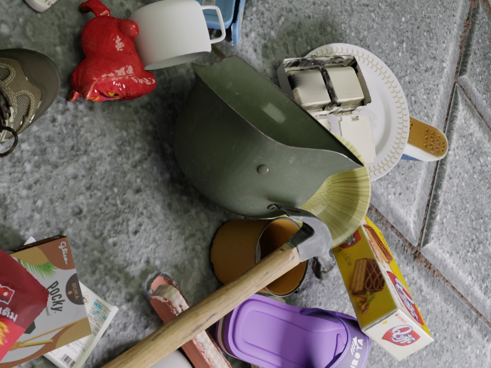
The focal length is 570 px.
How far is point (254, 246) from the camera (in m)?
0.72
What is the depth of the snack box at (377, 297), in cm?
86.8
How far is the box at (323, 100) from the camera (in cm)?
91.1
